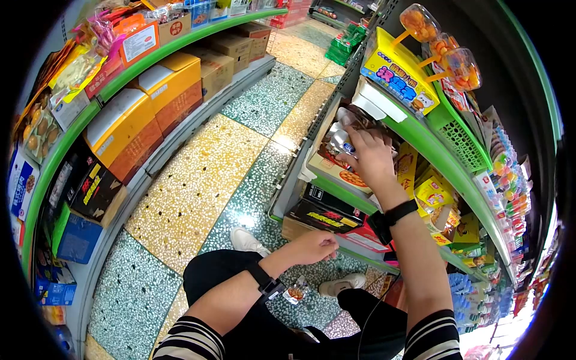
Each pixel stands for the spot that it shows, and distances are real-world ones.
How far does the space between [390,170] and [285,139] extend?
0.784m

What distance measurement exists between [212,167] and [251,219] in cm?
32.3

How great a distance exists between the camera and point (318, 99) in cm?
123.9

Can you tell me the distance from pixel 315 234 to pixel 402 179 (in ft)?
1.000

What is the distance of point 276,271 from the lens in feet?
1.004

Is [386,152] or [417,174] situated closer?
[386,152]

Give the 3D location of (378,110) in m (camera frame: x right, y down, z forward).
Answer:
(0.137, -0.104, 0.240)

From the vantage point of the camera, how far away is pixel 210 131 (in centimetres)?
93.4

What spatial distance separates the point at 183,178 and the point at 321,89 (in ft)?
3.824

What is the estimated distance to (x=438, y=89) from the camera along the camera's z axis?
0.615 feet

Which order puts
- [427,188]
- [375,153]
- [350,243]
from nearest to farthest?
[375,153]
[427,188]
[350,243]

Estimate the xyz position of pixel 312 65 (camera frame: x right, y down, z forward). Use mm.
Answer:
(221, -1029, 1425)

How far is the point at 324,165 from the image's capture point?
439 millimetres

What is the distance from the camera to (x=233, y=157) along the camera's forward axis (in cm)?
91.5

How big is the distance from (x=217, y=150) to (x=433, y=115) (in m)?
0.915

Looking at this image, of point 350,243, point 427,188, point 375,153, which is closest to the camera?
point 375,153

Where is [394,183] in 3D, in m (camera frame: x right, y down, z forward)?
(0.199, 0.006, 0.303)

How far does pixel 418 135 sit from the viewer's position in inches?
9.44

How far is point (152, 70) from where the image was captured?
1.618 feet

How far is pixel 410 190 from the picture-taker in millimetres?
399

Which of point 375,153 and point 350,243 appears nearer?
point 375,153

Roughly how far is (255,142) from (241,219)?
42.3cm

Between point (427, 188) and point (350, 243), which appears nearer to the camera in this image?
point (427, 188)
